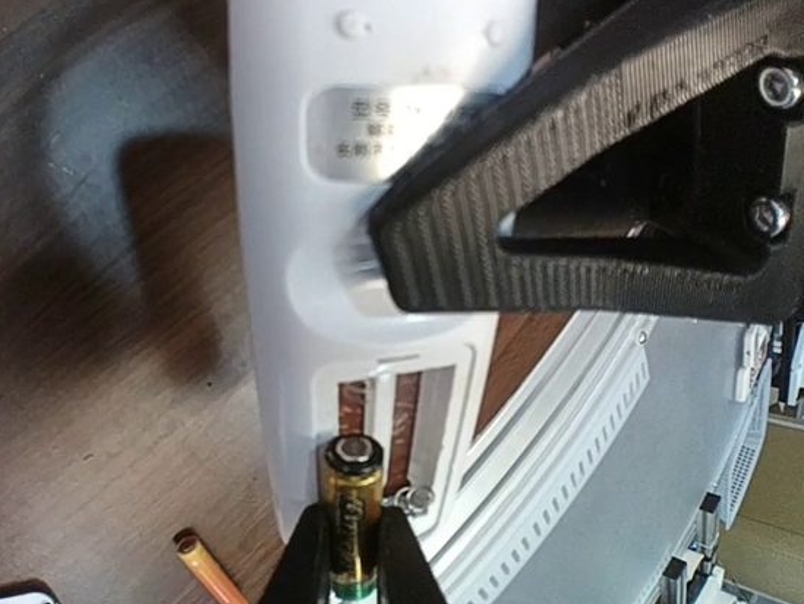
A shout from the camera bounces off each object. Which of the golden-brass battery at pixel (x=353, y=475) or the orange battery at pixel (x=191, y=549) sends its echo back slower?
The orange battery

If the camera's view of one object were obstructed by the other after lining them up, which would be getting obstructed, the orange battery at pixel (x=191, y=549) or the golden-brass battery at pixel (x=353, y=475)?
The orange battery

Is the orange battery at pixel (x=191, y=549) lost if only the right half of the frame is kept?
Yes

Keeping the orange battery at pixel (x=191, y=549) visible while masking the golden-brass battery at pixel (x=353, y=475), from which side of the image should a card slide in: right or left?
Right

